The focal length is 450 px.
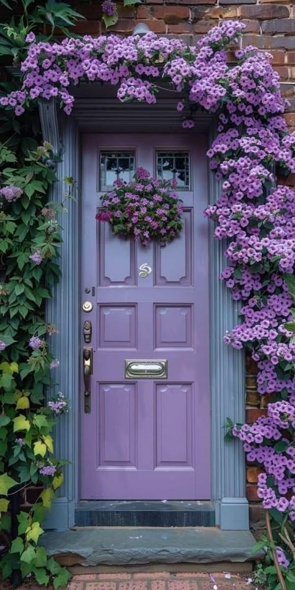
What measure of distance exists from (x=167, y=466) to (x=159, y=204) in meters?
1.53

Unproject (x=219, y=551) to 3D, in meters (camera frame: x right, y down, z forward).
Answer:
(0.36, 1.30, 2.27)

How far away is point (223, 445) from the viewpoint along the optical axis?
8.27ft

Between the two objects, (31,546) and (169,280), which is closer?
(31,546)

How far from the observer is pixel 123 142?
107 inches

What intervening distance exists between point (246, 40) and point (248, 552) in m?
2.76

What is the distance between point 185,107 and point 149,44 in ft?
1.30

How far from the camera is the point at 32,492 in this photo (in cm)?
253

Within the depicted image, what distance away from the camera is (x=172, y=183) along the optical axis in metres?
2.67

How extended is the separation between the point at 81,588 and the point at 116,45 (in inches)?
107

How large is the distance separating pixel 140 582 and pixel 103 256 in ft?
5.74

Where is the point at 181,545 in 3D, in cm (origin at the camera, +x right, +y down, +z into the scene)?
(17, 129, 231)

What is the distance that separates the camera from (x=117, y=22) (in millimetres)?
2543

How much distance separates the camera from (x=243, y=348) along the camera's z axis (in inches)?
98.7

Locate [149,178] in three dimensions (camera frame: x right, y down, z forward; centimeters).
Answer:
(1, -69, 265)

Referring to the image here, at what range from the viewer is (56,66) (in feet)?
7.64

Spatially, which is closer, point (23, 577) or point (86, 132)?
point (23, 577)

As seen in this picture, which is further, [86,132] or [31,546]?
[86,132]

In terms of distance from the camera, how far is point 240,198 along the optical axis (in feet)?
7.86

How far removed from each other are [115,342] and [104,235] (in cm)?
64

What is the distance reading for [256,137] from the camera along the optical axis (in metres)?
2.43
